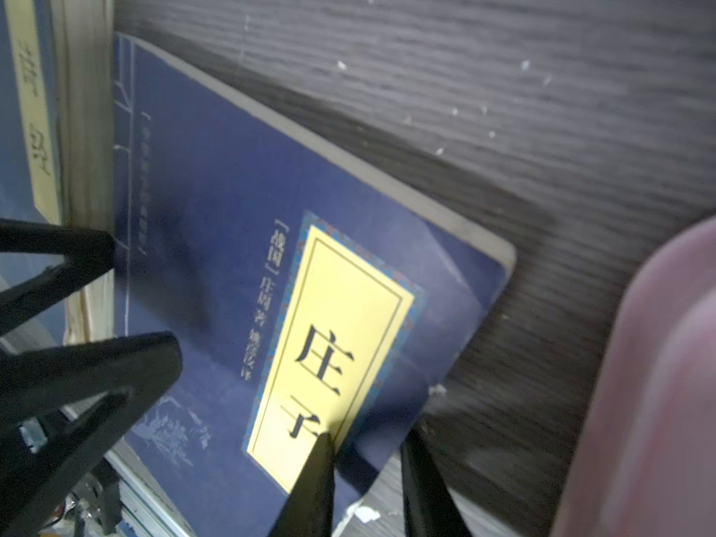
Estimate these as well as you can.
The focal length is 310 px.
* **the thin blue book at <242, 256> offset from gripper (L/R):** 38 mm to the left.
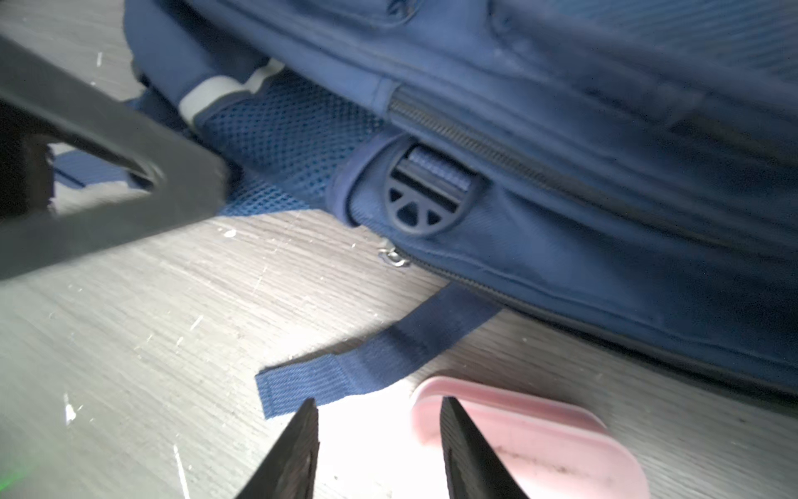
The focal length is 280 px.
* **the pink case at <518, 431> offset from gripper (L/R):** 52 mm to the right.
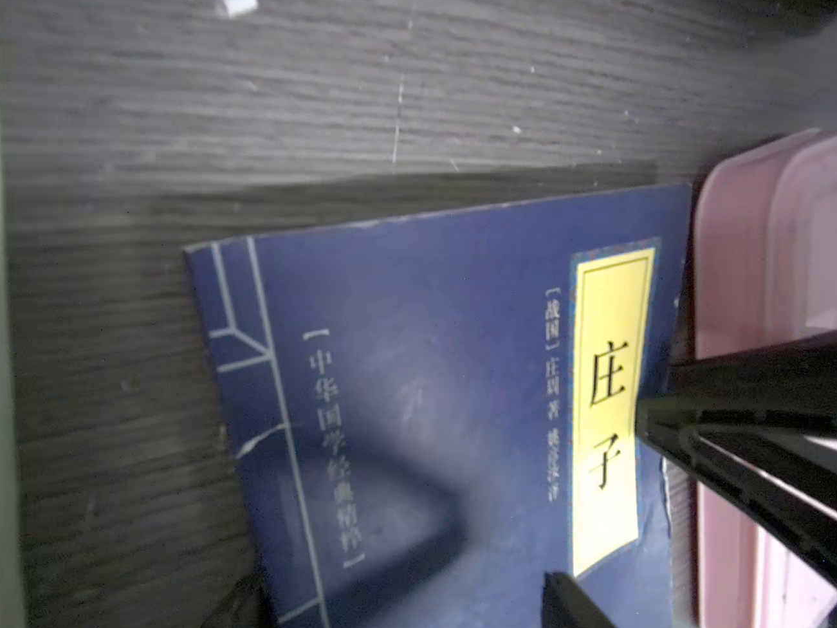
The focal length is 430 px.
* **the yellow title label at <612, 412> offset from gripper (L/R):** 62 mm to the right.
